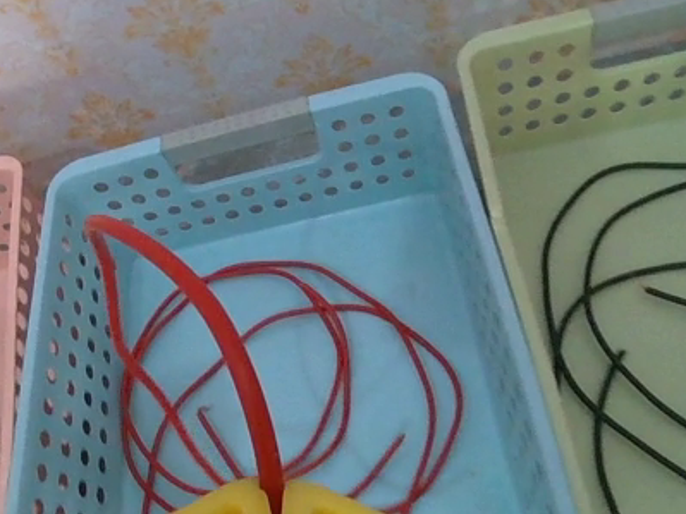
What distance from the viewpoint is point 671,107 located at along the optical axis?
0.376 m

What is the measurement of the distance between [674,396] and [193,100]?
0.311m

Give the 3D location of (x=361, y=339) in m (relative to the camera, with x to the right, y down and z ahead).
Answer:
(0.009, 0.043, 0.352)

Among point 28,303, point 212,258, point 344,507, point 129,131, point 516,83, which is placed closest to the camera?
point 344,507

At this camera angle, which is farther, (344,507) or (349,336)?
(349,336)

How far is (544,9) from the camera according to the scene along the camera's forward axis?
397 millimetres

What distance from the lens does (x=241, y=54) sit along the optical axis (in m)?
0.397

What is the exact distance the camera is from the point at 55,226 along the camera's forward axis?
13.14 inches

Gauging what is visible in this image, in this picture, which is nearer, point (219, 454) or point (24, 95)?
point (219, 454)

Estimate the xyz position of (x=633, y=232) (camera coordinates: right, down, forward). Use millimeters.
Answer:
(147, -12, 355)

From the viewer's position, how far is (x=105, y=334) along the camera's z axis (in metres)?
0.362

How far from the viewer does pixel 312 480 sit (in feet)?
1.047

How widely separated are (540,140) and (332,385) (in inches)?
7.06

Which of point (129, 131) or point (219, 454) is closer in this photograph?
point (219, 454)

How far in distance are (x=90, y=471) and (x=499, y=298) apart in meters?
0.206

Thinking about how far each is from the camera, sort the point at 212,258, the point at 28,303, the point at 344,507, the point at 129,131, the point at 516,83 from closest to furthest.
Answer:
the point at 344,507 → the point at 28,303 → the point at 516,83 → the point at 212,258 → the point at 129,131

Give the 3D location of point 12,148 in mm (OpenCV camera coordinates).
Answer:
(-223, -73, 435)

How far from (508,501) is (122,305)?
23.2cm

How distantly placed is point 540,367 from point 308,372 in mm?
137

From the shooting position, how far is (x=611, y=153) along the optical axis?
0.381m

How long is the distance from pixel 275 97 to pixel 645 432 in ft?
0.913

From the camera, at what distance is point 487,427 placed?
0.317 m

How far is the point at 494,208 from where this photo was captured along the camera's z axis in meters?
0.284
